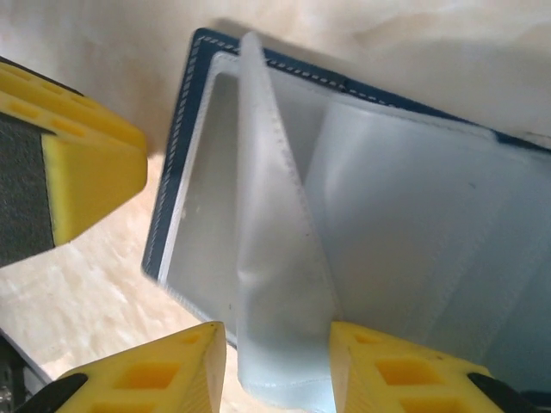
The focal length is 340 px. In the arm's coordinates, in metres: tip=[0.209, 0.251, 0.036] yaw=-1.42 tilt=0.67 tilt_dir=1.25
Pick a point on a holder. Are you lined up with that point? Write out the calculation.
Holder: at (414, 216)
Going straight down, the gripper lands at: (302, 318)
Error right in the picture ≈ 0.028 m
Error up in the picture ≈ 0.033 m
Picture right, in the arm's axes = (cos(yaw), sin(yaw)) = (cos(-1.42), sin(-1.42)) = (0.150, -0.989)
Picture up, in the arm's axes = (-sin(yaw), cos(yaw)) = (0.989, 0.150)
Move = error right · picture right + error up · picture up = 0.028 · (0.150, -0.989) + 0.033 · (0.989, 0.150) = (0.037, -0.023) m
New position = tip + move = (0.209, 0.251) + (0.037, -0.023) = (0.246, 0.228) m
Length of the move = √(0.037² + (-0.023)²) = 0.044 m
Lined up (within 0.02 m)? 0.044 ≥ 0.02, so no
